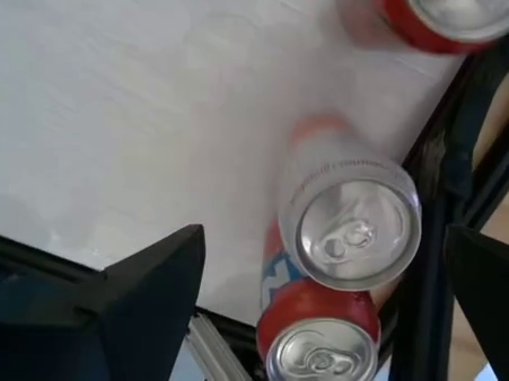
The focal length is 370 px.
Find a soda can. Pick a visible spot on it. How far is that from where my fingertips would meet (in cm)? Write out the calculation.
Where the fingertips would meet: pixel (331, 239), depth ≈ 10.9 cm
Soda can: pixel (318, 325), depth ≈ 17.0 cm
Forward = object depth − fingertip depth = 17.0 − 10.9 = 6.1 cm
Right of the fingertips ≈ 0.0 cm
Down from the fingertips ≈ 5.1 cm
Straight-line distance = √(forward² + right² + down²) = √(6.1² + 0.0² + 5.1²) = 8.0 cm
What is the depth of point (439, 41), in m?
0.144
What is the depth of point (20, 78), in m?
0.246
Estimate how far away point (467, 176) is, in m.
0.215
